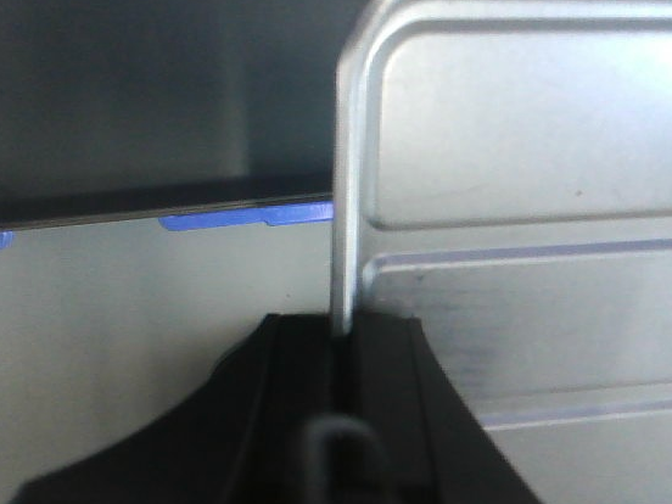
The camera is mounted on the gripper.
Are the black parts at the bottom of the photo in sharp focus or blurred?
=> The black parts at the bottom are blurred.
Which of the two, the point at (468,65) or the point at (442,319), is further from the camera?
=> The point at (442,319), it's more distant.
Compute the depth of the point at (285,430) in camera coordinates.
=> The camera is 0.080m from the point at (285,430).
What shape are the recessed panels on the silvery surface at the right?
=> Rectangular with rounded corners
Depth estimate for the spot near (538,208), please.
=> Its depth is about 0.133m.
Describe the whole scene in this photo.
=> A silvery-grey panelled object with raised edges fills the right side, in front of a plain pale grey surface. A dark panel spans the upper left, with a bright blue strip along its lower edge. Blurry black parts, probably the gripper, rise from the bottom of the view.
